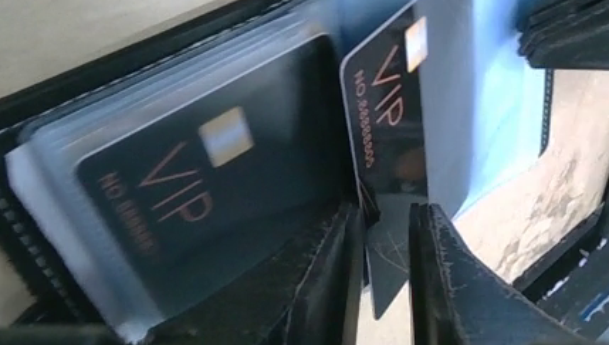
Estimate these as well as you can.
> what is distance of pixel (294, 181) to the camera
145 mm.
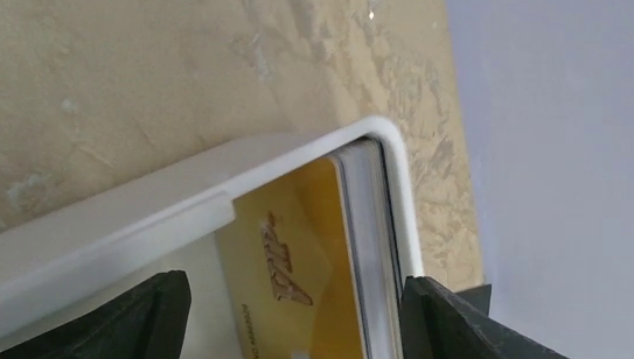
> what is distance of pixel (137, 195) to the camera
137 mm.
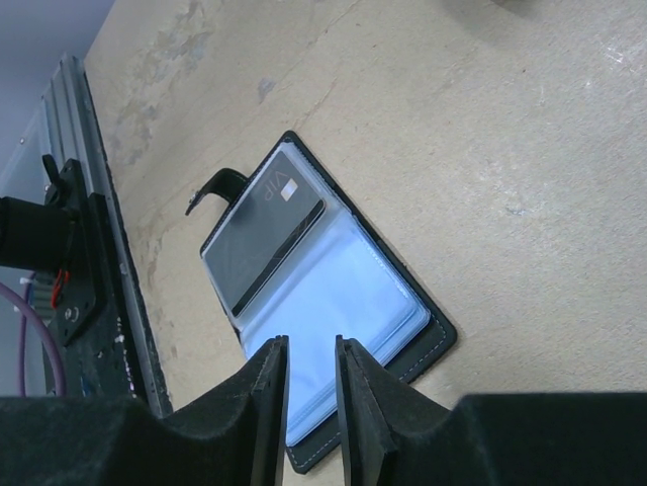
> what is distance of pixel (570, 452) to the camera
31 mm.
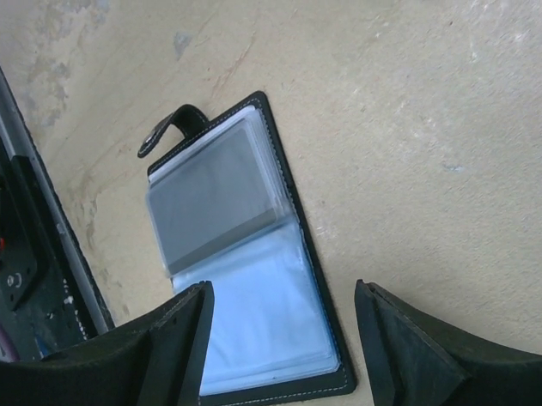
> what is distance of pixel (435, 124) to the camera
154 mm.
